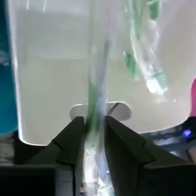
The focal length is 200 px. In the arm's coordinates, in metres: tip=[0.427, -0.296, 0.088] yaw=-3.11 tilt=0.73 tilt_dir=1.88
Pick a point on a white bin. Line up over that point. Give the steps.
White bin: at (67, 65)
Spot straight below the gripper: (67, 23)
Gap right in the image ≈ -0.003 m
Gap up in the image ≈ -0.041 m
Image right, in the arm's axes = (cos(yaw), sin(yaw)) = (cos(-3.11), sin(-3.11)) = (-1.000, -0.032)
Image up, in the arm's axes = (-sin(yaw), cos(yaw)) = (0.032, -1.000)
Move = gap right * image right + gap up * image up = -0.003 * (-1.000, -0.032) + (-0.041) * (0.032, -1.000) = (0.002, 0.041) m
Target = tip + move = (0.427, -0.296) + (0.002, 0.041) = (0.429, -0.255) m
Distance to move = sqrt(0.002^2 + 0.041^2) = 0.041 m
Lined up to begin with (within 0.02 m)? 0.041 >= 0.02, so no
